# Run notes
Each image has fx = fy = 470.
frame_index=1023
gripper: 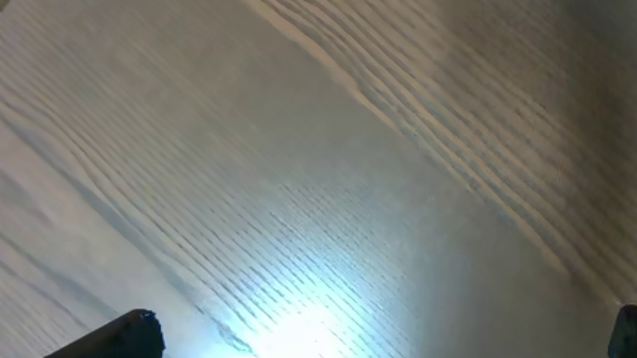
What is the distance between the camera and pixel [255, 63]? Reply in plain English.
Roughly 356 mm from the viewpoint.

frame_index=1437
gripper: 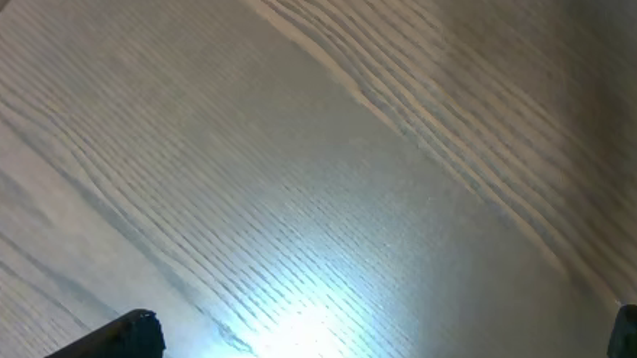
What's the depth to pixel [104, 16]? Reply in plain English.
Its depth is about 378 mm.

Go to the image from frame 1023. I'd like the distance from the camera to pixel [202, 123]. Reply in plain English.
The camera is 365 mm from pixel [202, 123].

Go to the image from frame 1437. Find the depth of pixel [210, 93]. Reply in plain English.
About 363 mm from the camera.

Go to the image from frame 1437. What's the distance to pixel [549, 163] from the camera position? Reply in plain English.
317 mm.

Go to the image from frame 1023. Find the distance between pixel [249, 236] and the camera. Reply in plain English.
359 mm or so.

